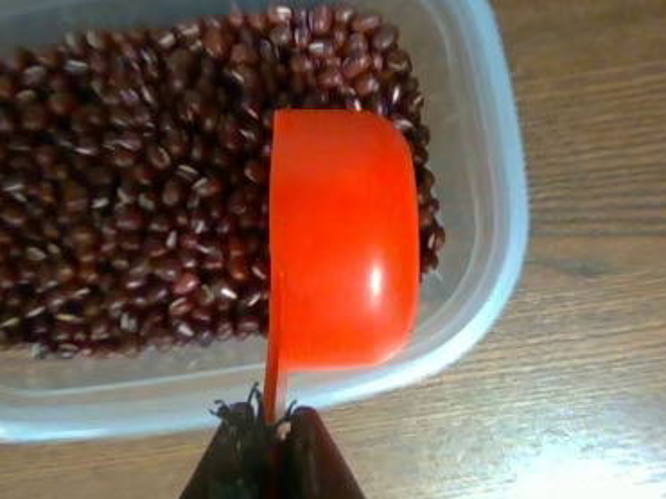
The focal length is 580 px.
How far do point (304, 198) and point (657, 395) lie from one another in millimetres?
174

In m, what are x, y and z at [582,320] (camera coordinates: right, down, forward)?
(0.087, 0.025, 0.214)

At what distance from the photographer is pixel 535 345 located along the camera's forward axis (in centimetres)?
21.4

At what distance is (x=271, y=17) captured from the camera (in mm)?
158

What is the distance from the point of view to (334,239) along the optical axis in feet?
0.341

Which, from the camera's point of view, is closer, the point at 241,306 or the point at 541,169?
the point at 241,306

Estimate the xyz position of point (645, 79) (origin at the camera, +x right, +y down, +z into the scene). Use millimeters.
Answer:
(111, -61, 214)

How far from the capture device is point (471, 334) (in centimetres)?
13.9

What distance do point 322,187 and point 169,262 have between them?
0.065 metres

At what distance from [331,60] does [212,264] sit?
65 millimetres

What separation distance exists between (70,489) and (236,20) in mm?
172

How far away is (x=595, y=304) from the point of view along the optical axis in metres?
0.215

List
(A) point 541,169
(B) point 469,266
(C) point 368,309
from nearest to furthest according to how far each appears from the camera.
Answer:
(C) point 368,309 → (B) point 469,266 → (A) point 541,169

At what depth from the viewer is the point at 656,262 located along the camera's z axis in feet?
0.707

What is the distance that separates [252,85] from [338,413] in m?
0.119

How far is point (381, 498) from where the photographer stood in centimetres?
21.2

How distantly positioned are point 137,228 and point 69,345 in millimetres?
39

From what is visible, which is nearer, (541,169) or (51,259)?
(51,259)

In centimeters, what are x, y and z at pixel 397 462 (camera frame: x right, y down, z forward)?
(2.2, 7.5, 21.2)

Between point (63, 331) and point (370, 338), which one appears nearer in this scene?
point (370, 338)

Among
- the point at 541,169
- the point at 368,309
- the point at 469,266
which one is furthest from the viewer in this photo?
the point at 541,169

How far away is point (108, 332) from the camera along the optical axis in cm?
15.9

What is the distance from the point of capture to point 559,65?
212 millimetres
